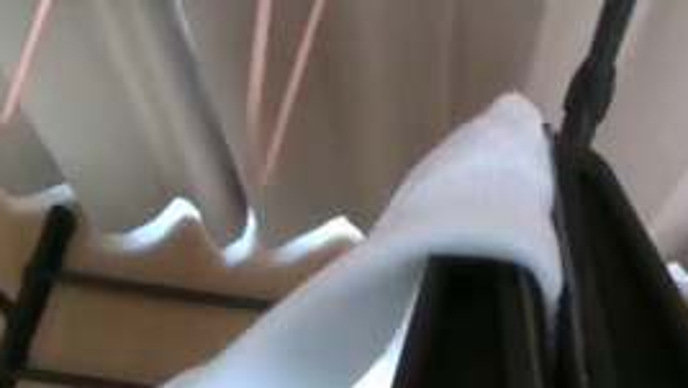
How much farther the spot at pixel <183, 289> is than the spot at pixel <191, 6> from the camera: 0.51 m.
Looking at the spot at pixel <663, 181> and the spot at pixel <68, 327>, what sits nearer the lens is the spot at pixel <663, 181>.
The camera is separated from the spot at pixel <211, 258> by 1.49 m.
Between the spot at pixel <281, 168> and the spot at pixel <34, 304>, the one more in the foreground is the spot at pixel <281, 168>.
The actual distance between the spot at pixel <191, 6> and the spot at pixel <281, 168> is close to 0.36 m.
